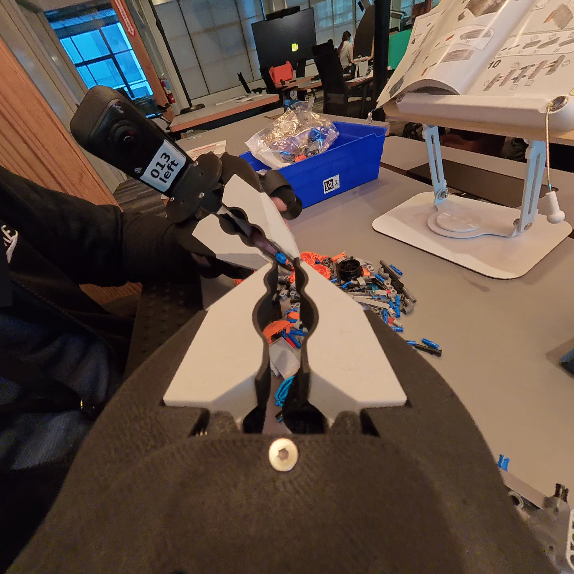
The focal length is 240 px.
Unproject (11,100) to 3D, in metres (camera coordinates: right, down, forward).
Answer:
(-0.529, -0.360, 0.465)

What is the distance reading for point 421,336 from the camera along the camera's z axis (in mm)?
268

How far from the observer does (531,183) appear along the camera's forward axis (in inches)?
10.85

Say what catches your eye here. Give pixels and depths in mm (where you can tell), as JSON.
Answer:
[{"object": "grey table", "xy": [483, 326], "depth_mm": 261}, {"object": "white book stand", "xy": [467, 235], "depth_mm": 359}, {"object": "blue pin", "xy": [280, 257]}, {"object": "blue bin", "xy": [342, 163], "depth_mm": 514}]

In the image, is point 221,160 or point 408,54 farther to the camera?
point 408,54

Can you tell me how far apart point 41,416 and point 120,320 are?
0.548ft

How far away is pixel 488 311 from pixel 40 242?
1.823ft

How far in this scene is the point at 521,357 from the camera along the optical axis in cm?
23.2

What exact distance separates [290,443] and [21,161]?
2.424ft

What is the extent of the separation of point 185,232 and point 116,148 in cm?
7.3

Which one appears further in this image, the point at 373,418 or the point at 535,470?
the point at 535,470

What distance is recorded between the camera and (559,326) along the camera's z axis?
0.804 ft

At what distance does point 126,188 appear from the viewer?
417.2cm

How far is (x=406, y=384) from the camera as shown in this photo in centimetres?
6.8

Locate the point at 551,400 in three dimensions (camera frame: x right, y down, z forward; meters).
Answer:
(0.218, 0.093, 0.202)

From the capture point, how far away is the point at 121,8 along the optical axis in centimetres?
325.7

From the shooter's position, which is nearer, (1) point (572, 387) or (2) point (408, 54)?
(1) point (572, 387)

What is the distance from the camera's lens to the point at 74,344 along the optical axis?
0.290 metres
